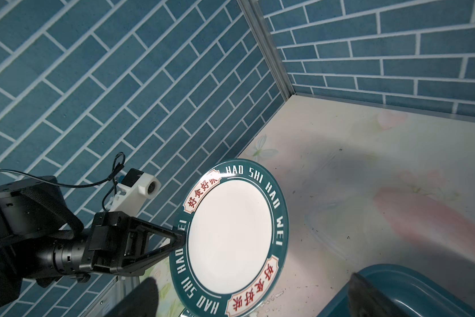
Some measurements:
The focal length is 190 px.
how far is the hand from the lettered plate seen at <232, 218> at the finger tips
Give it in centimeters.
15.7cm
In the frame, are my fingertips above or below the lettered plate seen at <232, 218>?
below
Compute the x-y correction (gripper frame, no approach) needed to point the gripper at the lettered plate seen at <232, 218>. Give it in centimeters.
2.0cm left / 7.3cm down
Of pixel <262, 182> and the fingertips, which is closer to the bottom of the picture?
the fingertips
